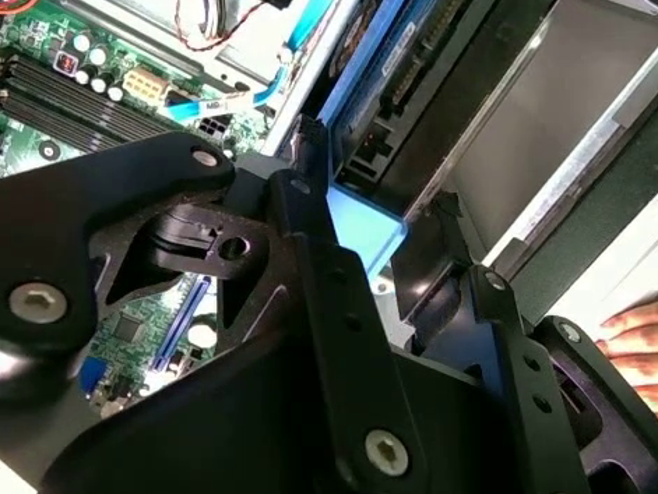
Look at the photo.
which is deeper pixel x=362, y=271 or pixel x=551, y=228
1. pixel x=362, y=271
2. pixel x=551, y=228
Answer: 2
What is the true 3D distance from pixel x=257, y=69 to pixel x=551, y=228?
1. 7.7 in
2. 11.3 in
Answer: 1
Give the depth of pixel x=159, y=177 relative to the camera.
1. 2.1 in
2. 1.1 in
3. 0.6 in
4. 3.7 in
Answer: 4
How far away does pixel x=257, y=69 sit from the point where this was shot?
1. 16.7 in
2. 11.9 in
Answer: 2
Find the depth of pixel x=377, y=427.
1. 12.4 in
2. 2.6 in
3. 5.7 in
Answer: 2
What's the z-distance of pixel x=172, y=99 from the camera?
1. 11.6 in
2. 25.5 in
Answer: 1
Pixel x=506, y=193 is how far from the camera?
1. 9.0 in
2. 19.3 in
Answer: 1
